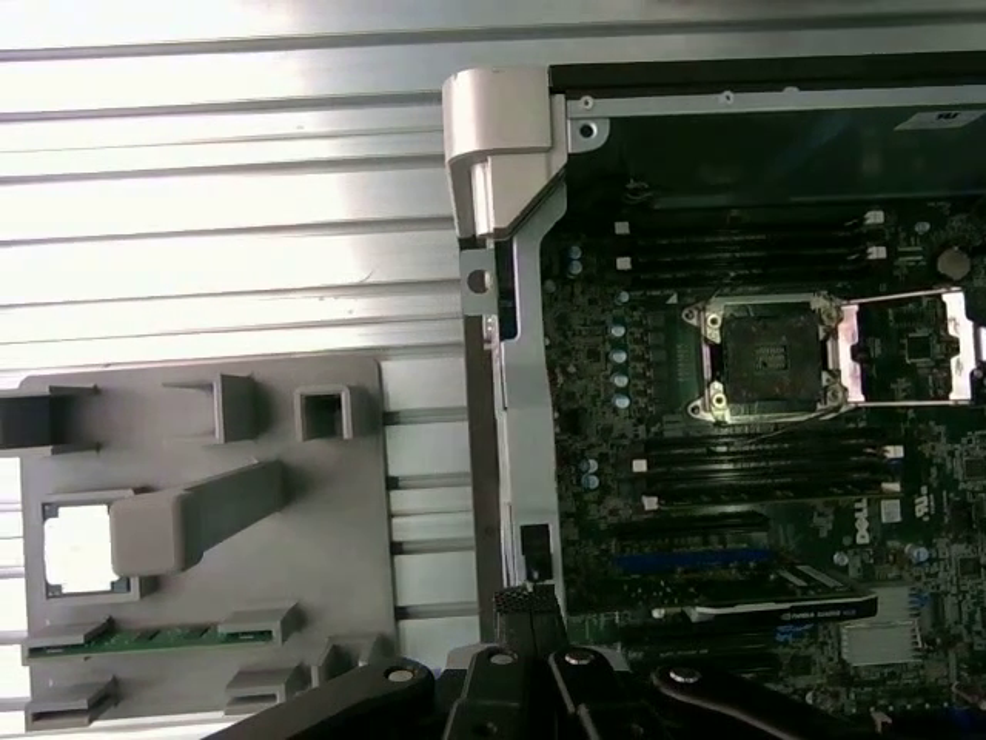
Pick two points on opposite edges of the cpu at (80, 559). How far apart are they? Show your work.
Actual size ~ 5.0 cm
Edges: (77, 506), (83, 592)
Size in pixels = sqrt((83 - 77)**2 + (592 - 506)**2) = 86 px
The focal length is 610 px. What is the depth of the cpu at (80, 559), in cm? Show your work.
Distance = focal length * actual size / size in pixels = 610 * 5.0 / 86 = 35.5 cm
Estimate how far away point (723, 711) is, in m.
0.097
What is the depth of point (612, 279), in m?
0.355
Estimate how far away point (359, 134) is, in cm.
38.2
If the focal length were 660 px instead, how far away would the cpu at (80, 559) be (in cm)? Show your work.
Distance = focal length * actual size / size in pixels = 660 * 5.0 / 86 = 38.4 cm
